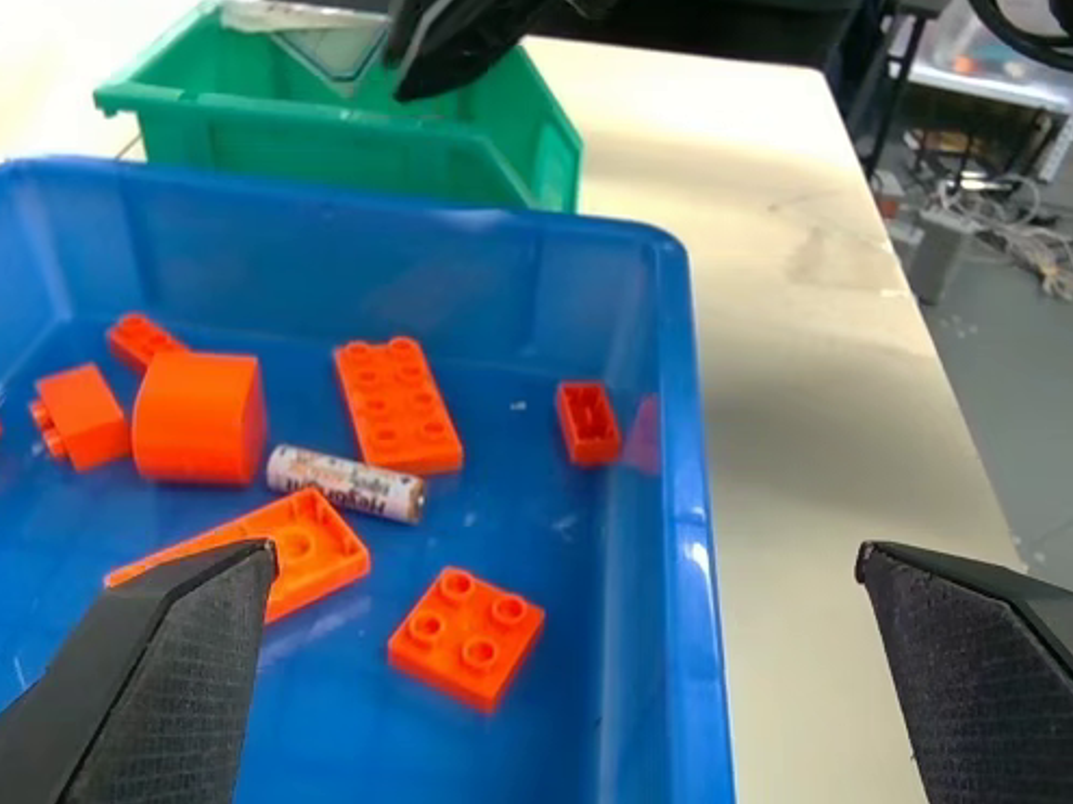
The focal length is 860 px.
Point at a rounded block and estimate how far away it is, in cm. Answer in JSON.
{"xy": [200, 404], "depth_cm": 23.3}
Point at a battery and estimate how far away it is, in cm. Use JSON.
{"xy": [358, 486], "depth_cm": 24.0}
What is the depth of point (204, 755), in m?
0.078
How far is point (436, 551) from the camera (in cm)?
23.8
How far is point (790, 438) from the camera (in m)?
0.299
